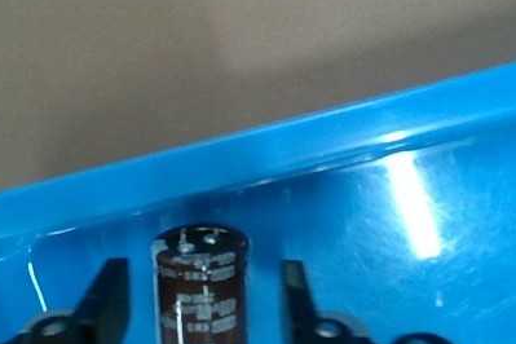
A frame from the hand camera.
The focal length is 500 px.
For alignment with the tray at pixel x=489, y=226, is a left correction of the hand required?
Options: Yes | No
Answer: No
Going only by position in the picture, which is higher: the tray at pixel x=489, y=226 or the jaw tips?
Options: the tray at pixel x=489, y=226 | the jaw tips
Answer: the tray at pixel x=489, y=226
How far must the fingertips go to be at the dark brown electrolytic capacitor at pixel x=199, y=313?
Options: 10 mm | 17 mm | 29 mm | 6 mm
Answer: 29 mm
